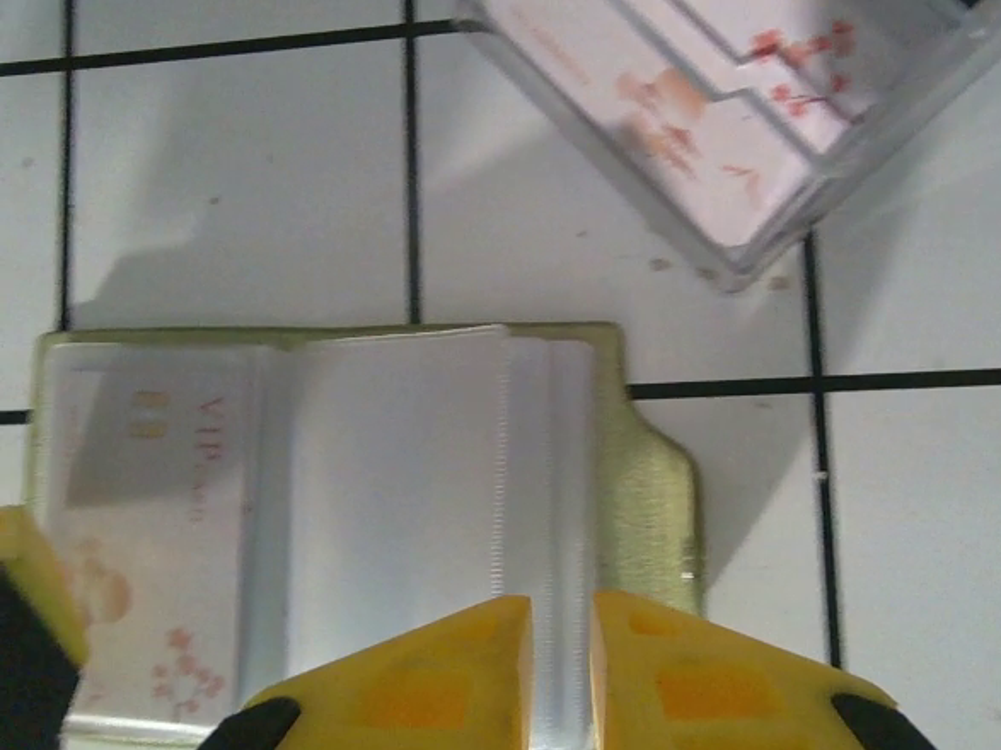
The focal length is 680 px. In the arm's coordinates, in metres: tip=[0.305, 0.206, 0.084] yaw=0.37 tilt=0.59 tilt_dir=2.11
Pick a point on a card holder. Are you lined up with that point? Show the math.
Card holder: at (657, 512)
Where the gripper would land: (590, 557)
Gap right in the image: about 0.017 m
Gap up in the image: about 0.011 m
Image right, in the arm's axes = (cos(yaw), sin(yaw)) = (cos(0.37), sin(0.37)) = (0.932, 0.362)
Image up, in the arm's axes = (-sin(yaw), cos(yaw)) = (-0.362, 0.932)
Move = gap right * image right + gap up * image up = 0.017 * (0.932, 0.362) + 0.011 * (-0.362, 0.932) = (0.012, 0.016) m
New position = tip + move = (0.305, 0.206) + (0.012, 0.016) = (0.317, 0.222) m
Distance to move = sqrt(0.012^2 + 0.016^2) = 0.02000 m
Lined up (within 0.02 m)? 0.02000 >= 0.02, so no
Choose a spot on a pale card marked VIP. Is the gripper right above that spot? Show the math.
Pale card marked VIP: at (188, 495)
Where the gripper would land: (590, 557)
Gap right in the image: about -0.104 m
Gap up in the image: about 0.016 m
Image right, in the arm's axes = (cos(yaw), sin(yaw)) = (cos(0.37), sin(0.37)) = (0.932, 0.362)
Image up, in the arm's axes = (-sin(yaw), cos(yaw)) = (-0.362, 0.932)
Move = gap right * image right + gap up * image up = -0.104 * (0.932, 0.362) + 0.016 * (-0.362, 0.932) = (-0.103, -0.023) m
New position = tip + move = (0.305, 0.206) + (-0.103, -0.023) = (0.202, 0.183) m
Distance to move = sqrt((-0.103)^2 + (-0.023)^2) = 0.106 m
Lined up (within 0.02 m)? 0.106 >= 0.02, so no
